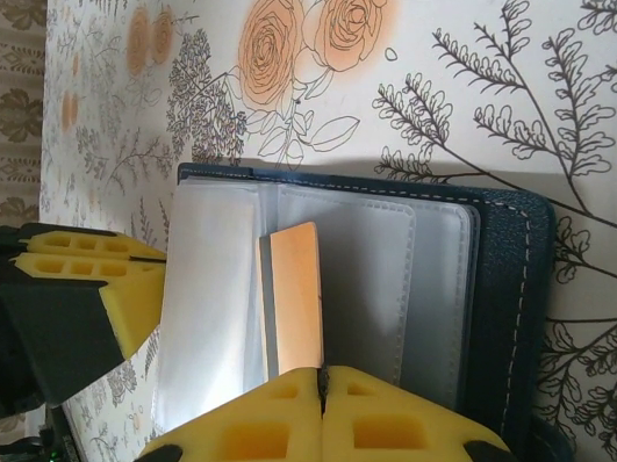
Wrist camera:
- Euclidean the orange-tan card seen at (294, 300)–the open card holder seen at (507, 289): 5 cm
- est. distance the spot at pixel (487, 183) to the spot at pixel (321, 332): 5 cm
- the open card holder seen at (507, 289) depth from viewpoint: 9 cm
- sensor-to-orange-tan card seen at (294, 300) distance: 12 cm
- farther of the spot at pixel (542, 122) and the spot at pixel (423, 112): the spot at pixel (423, 112)
